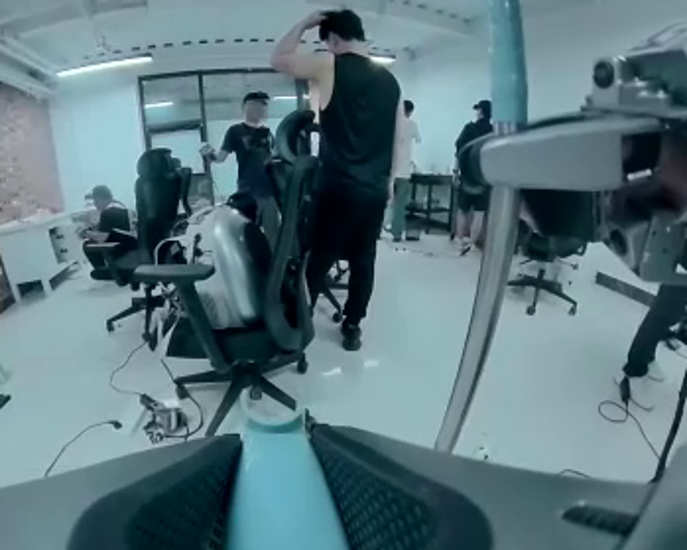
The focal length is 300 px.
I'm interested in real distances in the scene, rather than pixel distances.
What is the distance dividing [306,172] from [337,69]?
0.719m

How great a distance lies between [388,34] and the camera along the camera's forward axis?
361.3 centimetres

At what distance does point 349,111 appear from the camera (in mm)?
1196

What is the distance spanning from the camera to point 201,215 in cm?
90.7

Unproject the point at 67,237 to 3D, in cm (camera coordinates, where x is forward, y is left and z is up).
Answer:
(245.6, 309.5, 45.8)

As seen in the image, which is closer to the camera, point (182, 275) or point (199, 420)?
point (182, 275)

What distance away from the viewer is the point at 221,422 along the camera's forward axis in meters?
0.986

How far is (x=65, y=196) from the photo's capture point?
9.851 ft

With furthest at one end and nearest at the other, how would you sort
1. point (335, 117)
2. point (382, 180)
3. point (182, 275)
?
point (382, 180), point (335, 117), point (182, 275)

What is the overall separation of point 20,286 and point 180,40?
3719mm

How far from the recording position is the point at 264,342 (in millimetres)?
912

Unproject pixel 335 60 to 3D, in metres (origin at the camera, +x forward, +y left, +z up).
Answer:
(1.120, -0.004, 0.912)

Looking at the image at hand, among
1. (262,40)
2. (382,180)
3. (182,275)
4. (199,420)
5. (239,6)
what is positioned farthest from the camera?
(262,40)

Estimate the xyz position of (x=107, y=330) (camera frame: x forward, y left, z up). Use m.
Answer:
(1.610, 1.607, -0.389)

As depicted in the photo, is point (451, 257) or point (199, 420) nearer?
point (199, 420)

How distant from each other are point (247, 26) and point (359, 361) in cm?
413.2

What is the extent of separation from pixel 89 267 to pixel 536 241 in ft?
15.024

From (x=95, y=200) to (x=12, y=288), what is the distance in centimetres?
133.0

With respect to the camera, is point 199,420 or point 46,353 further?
point 46,353

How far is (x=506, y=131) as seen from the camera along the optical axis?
13.7 cm

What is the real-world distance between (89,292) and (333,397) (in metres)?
2.519

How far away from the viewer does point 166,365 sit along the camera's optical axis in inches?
53.29

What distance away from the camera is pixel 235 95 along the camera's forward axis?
157.44 inches
